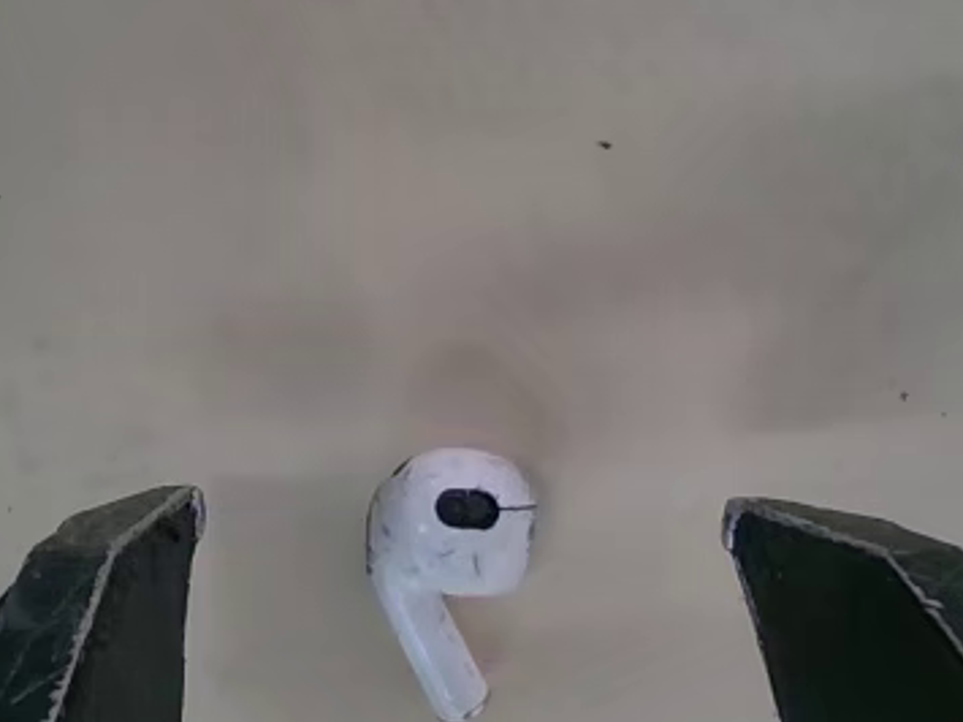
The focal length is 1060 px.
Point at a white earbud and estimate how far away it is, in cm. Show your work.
Position in the image: (448, 522)
Opposite edges: (415, 670), (469, 452)
Size in pixels = √((469 - 415)² + (670 - 452)²) = 225 px
Actual size ≈ 2.4 cm
Depth = focal length · actual size / size in pixels = 1060 · 2.4 / 225 = 11.3 cm
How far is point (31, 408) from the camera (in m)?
0.11
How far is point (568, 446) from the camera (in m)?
0.11
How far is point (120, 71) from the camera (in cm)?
9.9
